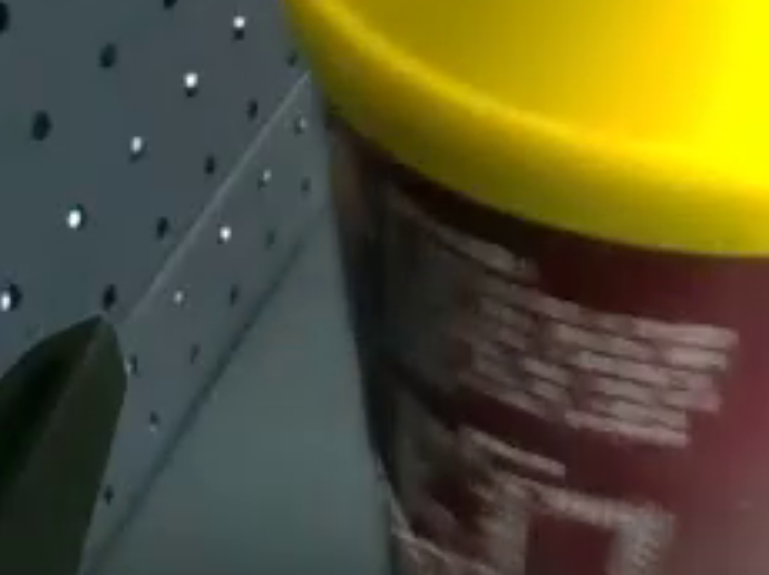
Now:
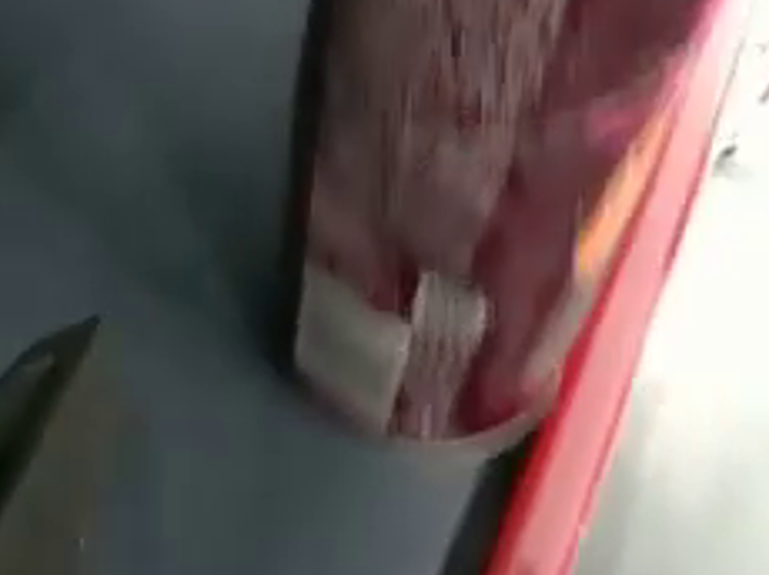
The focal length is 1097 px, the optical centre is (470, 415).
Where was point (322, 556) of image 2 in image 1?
out of view
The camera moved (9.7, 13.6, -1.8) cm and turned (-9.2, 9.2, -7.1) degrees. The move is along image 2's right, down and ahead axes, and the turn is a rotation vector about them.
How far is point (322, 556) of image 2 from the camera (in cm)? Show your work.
In image 1: out of view, so can't triangulate
Depth ≈ 21.7 cm
